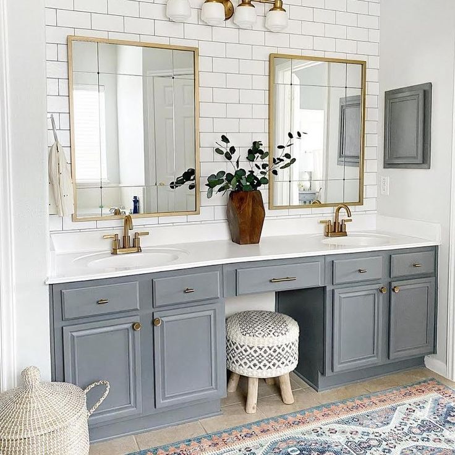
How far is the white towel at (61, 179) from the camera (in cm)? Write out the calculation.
Opposite edges: (55, 141), (65, 216)
Real size: about 38.0 cm
Size in pixels = sqrt((65 - 55)^2 + (216 - 141)^2) = 76 px
Focal length: about 540 px
Distance = focal length * real size / size in pixels = 540 * 38.0 / 76 = 270.0 cm
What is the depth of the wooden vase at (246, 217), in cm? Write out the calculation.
Opposite edges: (245, 190), (245, 244)
Real size: about 31.7 cm
Size in pixels = 244 - 190 = 54 px
Distance = focal length * real size / size in pixels = 540 * 31.7 / 54 = 317.0 cm
